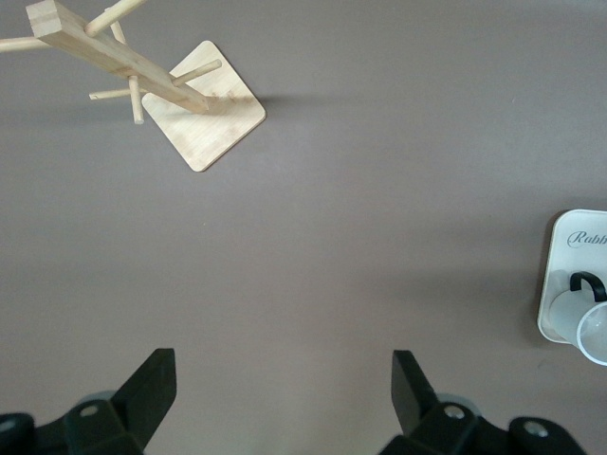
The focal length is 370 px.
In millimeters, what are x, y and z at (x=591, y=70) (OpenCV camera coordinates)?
(435, -246, 558)

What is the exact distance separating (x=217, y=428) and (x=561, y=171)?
0.752 m

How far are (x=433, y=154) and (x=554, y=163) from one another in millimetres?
188

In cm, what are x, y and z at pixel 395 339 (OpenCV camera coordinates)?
(15.5, 18.8, 63.8)

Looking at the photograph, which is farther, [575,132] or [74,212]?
[74,212]

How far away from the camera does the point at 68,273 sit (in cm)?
68.8

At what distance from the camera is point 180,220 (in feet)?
2.143

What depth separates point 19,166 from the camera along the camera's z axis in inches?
26.49

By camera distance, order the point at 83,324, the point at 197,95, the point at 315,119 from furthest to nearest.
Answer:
the point at 83,324
the point at 315,119
the point at 197,95

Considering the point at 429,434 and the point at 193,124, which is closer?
the point at 429,434

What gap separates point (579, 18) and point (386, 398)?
0.682 meters

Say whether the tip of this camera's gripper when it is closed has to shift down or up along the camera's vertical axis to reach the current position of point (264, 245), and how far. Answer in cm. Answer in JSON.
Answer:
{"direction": "up", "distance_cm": 3.9}

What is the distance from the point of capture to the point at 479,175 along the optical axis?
593 millimetres

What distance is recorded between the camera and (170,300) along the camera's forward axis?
0.673 metres

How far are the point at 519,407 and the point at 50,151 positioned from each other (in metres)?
0.948

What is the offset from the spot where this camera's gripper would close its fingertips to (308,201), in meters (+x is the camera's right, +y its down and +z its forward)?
(0.014, -0.113, 0.462)

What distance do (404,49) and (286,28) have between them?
19.3 cm

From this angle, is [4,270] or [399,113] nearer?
[399,113]

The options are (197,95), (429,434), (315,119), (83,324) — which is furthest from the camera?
(83,324)

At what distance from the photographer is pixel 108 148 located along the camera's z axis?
0.651m

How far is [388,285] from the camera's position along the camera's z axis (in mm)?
628

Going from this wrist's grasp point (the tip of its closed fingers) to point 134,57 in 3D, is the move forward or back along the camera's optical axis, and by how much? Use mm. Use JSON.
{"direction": "forward", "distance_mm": 230}

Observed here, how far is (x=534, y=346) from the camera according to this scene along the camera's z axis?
61.5 centimetres

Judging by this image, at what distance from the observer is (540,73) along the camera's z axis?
56.6 cm

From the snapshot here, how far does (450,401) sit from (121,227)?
0.677 metres

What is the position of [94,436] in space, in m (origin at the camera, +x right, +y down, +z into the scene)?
(-0.054, 0.052, 0.093)

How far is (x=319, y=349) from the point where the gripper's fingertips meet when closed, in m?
0.513
